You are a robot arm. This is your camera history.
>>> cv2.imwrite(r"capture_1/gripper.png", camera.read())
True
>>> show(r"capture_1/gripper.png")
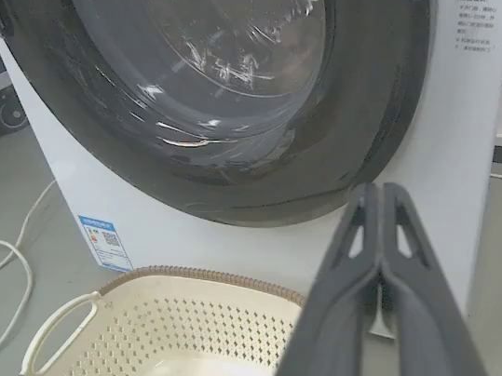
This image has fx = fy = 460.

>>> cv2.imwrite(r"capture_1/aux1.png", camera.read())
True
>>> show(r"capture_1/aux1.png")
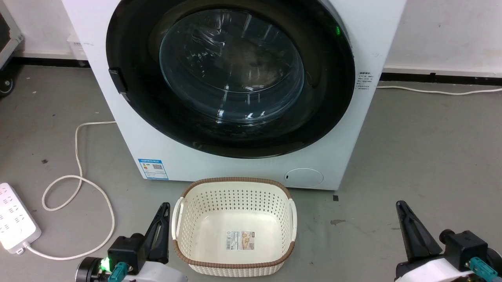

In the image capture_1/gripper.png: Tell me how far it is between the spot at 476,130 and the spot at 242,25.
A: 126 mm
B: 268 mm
B
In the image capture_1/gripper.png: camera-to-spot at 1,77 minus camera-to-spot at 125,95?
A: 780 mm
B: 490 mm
A
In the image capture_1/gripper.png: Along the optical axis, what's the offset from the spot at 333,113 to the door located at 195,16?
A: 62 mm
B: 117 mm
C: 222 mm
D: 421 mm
B
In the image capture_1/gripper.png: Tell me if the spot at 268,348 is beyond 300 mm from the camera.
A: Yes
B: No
A
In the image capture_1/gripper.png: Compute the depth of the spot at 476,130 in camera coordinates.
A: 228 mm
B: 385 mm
B
